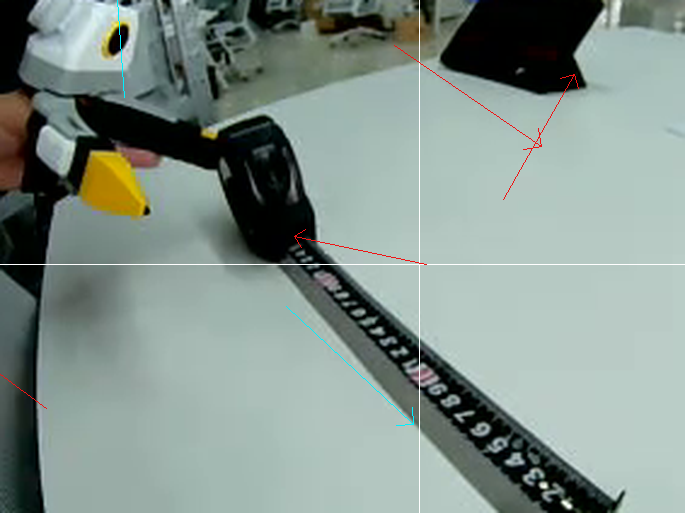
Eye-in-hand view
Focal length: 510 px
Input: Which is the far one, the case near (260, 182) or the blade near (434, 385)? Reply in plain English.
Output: Farther: the case
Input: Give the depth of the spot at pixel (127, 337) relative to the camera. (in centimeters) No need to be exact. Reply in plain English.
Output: 31 cm, roughly.
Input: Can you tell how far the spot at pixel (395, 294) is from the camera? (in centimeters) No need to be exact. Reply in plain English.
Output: That's 29 cm.
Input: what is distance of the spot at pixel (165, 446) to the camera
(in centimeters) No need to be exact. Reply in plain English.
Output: I'd say 23 cm.
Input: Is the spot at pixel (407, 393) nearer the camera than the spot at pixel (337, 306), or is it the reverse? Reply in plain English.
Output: It's the spot at pixel (407, 393).
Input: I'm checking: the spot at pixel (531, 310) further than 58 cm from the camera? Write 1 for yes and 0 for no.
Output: 0
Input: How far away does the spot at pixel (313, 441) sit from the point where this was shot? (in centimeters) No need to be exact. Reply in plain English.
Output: Somewhere near 21 cm.
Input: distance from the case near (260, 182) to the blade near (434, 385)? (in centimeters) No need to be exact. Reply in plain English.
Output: Around 18 cm.
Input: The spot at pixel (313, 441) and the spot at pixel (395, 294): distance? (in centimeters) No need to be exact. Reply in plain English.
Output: Straight line: 10 cm.
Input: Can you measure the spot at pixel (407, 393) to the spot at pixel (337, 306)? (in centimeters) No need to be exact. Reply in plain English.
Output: Roughly 7 cm in a straight line.
